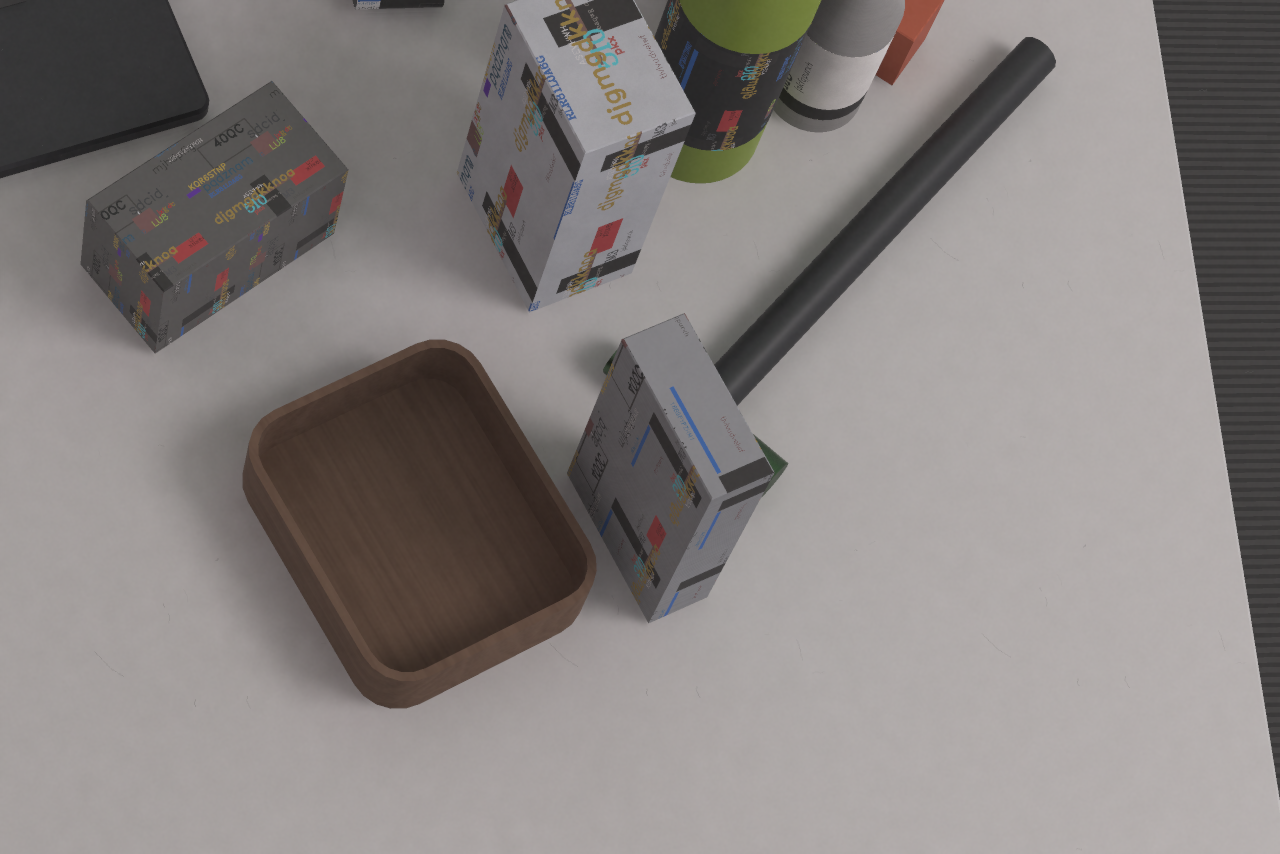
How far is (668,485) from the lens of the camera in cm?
186.1

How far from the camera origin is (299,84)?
2.064m

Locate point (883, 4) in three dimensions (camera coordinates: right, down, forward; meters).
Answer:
(0.132, -0.230, 2.007)

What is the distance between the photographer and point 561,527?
1.951 metres

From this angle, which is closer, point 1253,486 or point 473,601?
point 473,601

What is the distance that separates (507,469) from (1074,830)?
1.178 ft

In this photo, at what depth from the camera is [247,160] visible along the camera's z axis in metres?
1.951

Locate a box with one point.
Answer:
(668,468)

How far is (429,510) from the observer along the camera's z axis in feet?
6.470

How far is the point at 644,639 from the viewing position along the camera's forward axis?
6.455 ft

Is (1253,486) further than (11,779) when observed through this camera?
Yes

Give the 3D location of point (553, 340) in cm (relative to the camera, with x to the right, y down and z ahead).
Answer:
(-4.7, -4.7, 202.8)

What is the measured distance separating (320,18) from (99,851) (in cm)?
50.2

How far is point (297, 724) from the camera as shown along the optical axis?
191.5 cm

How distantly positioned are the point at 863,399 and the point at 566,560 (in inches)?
7.92

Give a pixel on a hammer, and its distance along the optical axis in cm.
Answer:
[879, 225], 206.4 cm

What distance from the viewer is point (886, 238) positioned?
2068mm

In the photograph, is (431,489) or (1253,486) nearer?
(431,489)

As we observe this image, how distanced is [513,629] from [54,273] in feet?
1.060
